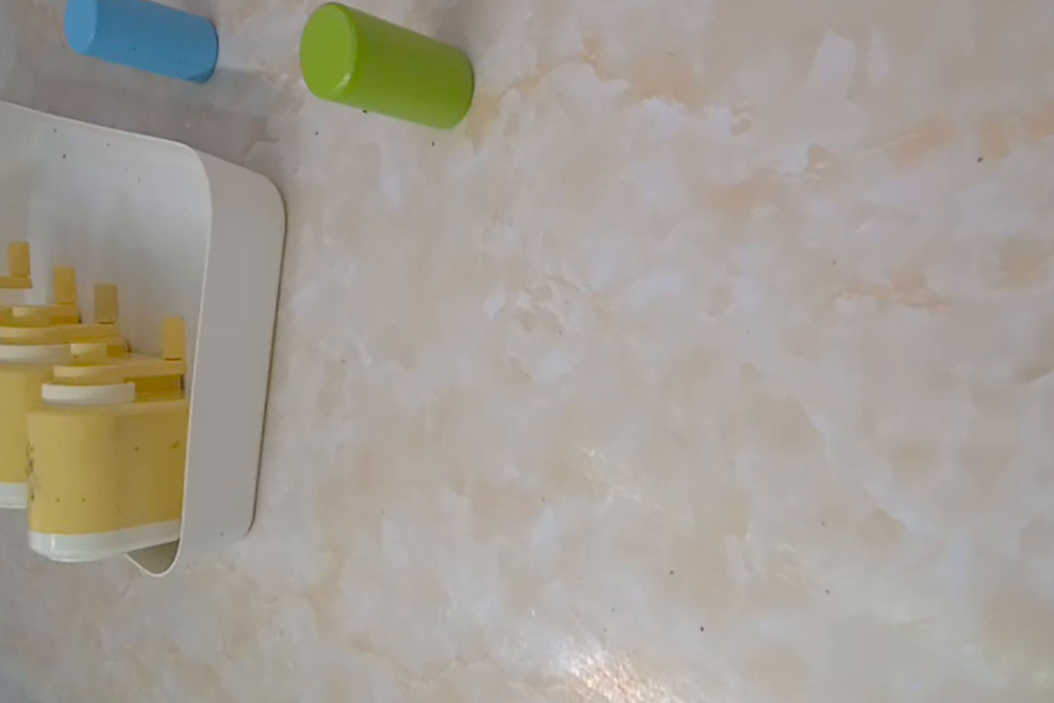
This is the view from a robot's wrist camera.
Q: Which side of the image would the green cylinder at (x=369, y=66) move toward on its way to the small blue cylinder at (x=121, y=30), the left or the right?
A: left
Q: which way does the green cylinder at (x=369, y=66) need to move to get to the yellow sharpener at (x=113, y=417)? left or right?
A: left
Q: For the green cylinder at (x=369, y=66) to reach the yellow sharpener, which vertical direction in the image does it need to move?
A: down
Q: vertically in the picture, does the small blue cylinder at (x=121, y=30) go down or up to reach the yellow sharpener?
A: down
